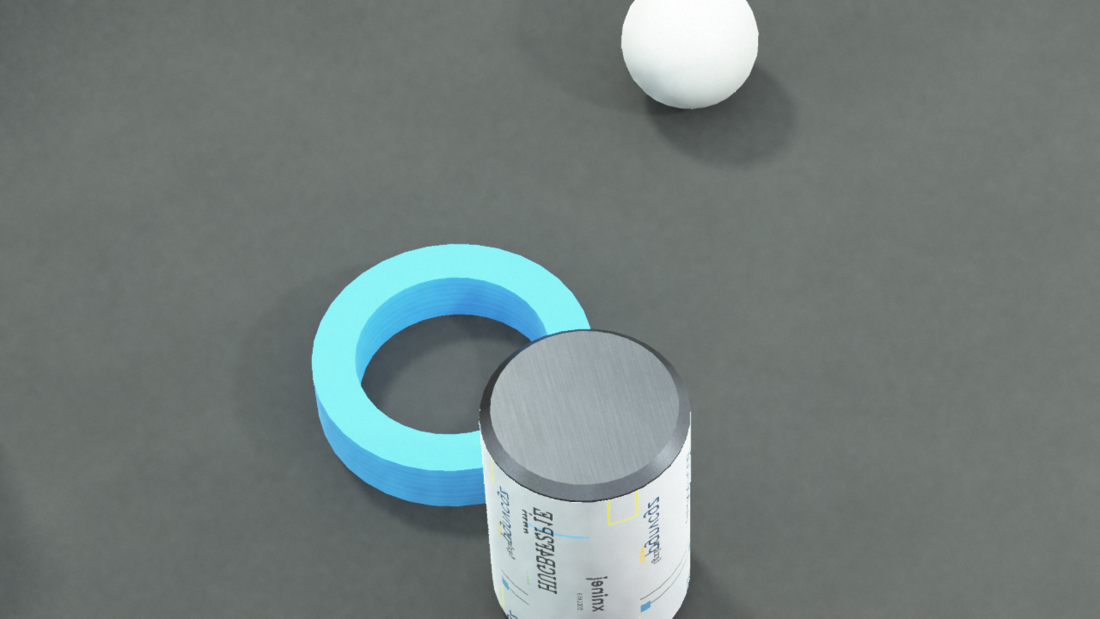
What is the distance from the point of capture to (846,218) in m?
1.30

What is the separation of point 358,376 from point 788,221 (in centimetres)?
19.0

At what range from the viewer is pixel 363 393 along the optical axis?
48.26 inches

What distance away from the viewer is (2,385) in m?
1.26

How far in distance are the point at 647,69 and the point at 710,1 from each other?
38 mm

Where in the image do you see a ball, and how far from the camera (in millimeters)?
(689, 49), 1297 millimeters

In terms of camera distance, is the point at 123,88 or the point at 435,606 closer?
the point at 435,606

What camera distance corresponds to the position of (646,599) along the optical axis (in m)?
1.16

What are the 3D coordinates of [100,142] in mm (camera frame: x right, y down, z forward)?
(-189, -70, 1339)

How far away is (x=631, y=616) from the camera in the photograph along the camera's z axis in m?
1.16

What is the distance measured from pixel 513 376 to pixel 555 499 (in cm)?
5.1

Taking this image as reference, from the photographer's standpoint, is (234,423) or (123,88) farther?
(123,88)

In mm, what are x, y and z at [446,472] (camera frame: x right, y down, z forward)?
(-39, 61, 1204)

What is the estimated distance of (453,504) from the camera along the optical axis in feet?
4.00

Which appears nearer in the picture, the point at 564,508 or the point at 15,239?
the point at 564,508

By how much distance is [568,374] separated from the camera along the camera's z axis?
112.1 centimetres

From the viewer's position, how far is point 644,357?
1125mm

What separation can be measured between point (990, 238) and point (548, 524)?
0.28m
